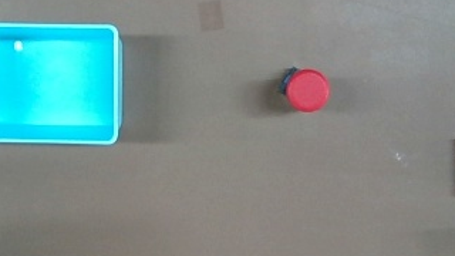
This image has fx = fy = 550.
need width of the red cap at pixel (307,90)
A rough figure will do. 4 centimetres
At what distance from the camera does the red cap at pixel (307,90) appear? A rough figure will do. 49 centimetres
